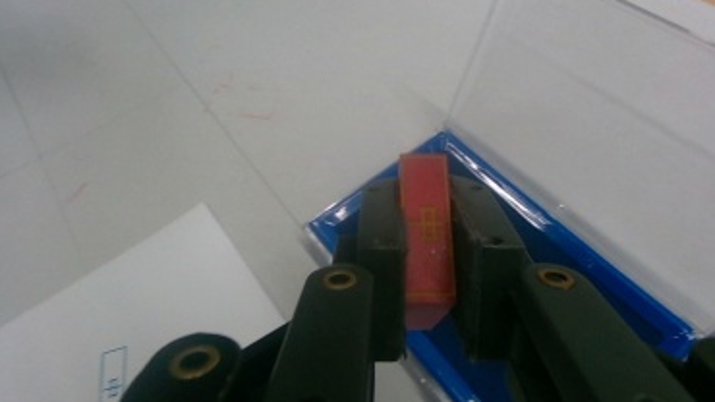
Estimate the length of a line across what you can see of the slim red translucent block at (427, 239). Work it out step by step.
Physical span ≈ 3.9 cm
Edge pixels: (424, 156), (432, 328)
Span in the image = √((432 - 424)² + (328 - 156)²) = 172 px
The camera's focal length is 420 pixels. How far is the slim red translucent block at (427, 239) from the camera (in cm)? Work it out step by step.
Distance from the camera = focal length · physical span / span in the image = 420 · 3.9 / 172 = 9.5 cm
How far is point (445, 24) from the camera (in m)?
0.283
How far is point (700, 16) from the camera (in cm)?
27.4
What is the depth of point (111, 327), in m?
0.181
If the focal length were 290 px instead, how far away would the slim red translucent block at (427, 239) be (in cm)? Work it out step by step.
Distance from the camera = focal length · physical span / span in the image = 290 · 3.9 / 172 = 6.6 cm
